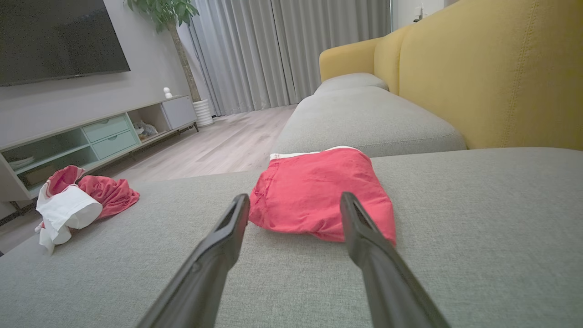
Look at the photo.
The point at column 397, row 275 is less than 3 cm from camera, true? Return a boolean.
False
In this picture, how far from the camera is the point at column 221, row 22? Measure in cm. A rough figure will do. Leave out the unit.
333
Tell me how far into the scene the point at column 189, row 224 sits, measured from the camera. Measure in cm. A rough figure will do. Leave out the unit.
32
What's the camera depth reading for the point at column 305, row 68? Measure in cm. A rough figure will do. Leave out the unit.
342
